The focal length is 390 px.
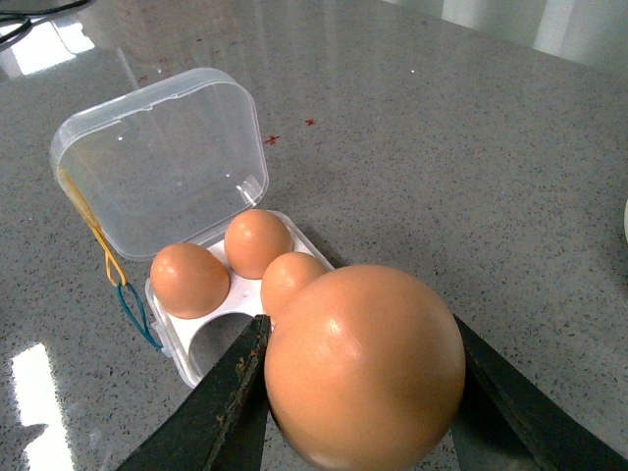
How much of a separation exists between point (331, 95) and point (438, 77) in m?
0.128

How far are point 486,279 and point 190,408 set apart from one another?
232mm

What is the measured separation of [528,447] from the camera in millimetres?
61

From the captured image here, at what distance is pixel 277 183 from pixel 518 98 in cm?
27.2

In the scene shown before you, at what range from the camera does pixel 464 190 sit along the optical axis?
0.317 m

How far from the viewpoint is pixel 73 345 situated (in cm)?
25.6

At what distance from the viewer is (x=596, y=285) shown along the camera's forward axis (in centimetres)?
24.3

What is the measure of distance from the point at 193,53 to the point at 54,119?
0.217m

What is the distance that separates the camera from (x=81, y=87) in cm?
53.9

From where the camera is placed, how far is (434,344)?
73 millimetres

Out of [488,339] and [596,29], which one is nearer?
[488,339]

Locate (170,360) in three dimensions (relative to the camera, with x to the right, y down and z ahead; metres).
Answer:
(-0.090, 0.075, 0.241)

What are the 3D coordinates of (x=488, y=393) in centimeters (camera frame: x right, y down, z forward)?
(3.2, 2.8, 7.1)

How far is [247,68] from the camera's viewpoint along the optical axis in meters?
0.525

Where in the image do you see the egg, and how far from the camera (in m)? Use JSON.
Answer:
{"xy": [363, 368], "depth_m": 0.069}

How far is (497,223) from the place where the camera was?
289mm

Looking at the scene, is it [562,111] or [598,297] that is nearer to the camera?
[598,297]

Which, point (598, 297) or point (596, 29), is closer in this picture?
point (598, 297)
